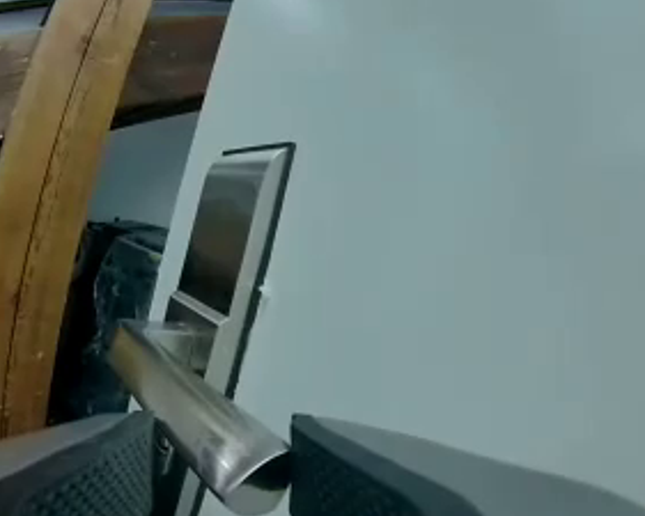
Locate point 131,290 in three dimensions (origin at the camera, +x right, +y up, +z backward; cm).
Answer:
(-57.3, -10.2, -94.6)

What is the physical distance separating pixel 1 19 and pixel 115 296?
1.710 meters

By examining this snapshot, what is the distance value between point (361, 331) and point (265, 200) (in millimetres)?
90

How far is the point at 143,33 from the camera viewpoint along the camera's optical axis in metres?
0.594

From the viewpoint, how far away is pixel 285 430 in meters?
0.161

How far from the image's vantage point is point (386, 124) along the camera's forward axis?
159 millimetres

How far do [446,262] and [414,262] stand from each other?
0.013 metres

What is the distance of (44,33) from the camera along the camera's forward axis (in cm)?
35.8

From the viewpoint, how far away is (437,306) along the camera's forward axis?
5.18 inches

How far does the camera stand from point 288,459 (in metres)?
0.091

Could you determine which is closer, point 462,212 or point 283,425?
point 462,212

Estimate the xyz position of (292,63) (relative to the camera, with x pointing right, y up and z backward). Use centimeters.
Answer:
(-1.5, 12.7, -21.0)

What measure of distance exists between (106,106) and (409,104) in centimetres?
52.3

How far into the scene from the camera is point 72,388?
938 mm

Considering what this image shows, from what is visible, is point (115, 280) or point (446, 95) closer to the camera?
point (446, 95)

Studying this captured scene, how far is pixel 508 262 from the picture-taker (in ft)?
0.390

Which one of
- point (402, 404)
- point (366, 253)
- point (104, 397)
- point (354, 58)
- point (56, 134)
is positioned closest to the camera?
point (402, 404)

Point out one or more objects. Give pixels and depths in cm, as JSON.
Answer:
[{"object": "handle", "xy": [191, 413], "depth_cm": 9.8}]
